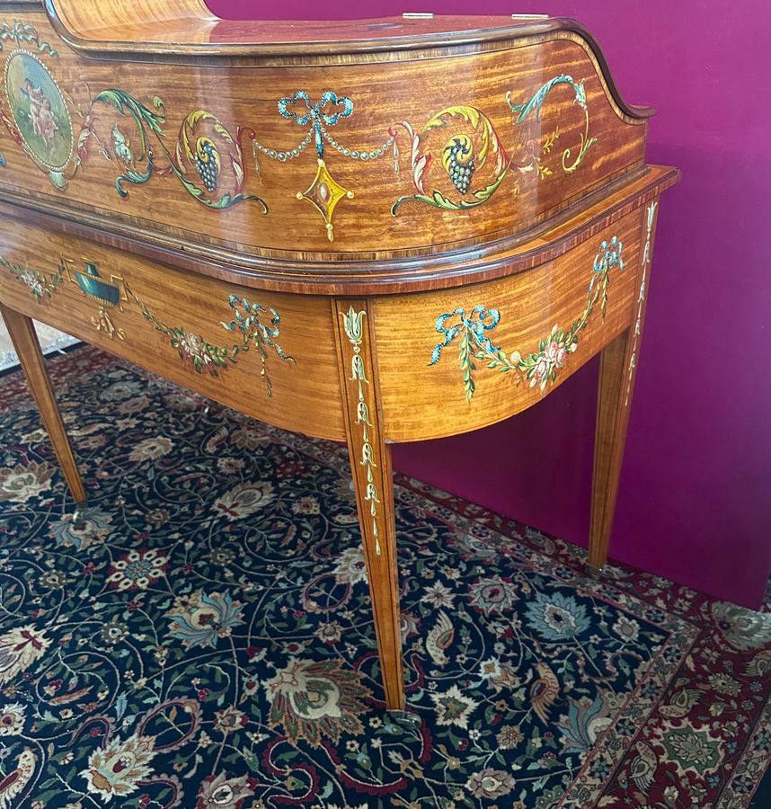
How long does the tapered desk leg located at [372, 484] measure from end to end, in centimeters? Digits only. 68
